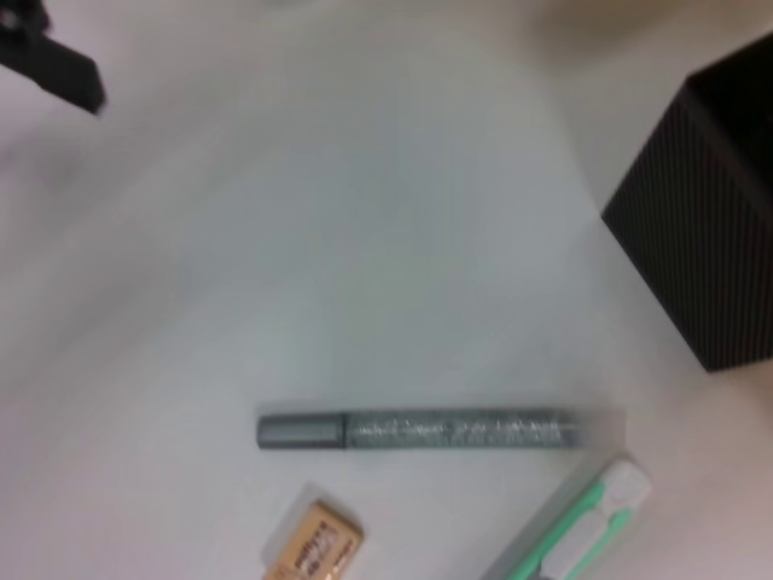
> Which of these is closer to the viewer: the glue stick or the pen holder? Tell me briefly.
The pen holder, by the look of it.
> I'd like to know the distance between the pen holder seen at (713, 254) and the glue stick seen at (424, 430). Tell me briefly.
Roughly 4.4 inches.
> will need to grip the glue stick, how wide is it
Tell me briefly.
It's about 0.5 inches across.
